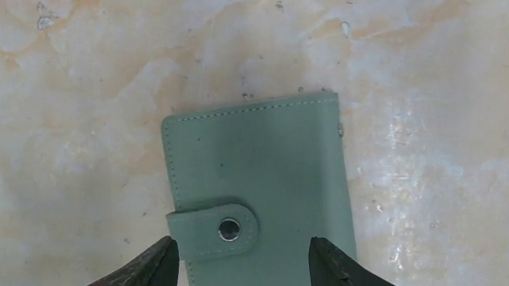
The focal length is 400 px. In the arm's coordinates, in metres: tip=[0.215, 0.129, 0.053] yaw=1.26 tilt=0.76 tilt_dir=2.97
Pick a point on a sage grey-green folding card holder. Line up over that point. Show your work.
Sage grey-green folding card holder: pixel (254, 153)
Spot straight below the gripper: (253, 229)
Gap right in the picture ≈ 0.000 m
Gap up in the picture ≈ 0.033 m
Picture right, in the arm's axes = (cos(yaw), sin(yaw)) = (cos(1.26), sin(1.26)) = (0.306, 0.952)
Picture up, in the arm's axes = (-sin(yaw), cos(yaw)) = (-0.952, 0.306)
Move = gap right × picture right + gap up × picture up = 0.000 × (0.306, 0.952) + 0.033 × (-0.952, 0.306) = (-0.031, 0.010) m
Target = tip + move = (0.215, 0.129) + (-0.031, 0.010) = (0.184, 0.139) m
Length of the move = √((-0.031)² + 0.010²) = 0.033 m
Lined up already (within 0.02 m)? 0.033 ≥ 0.02, so no
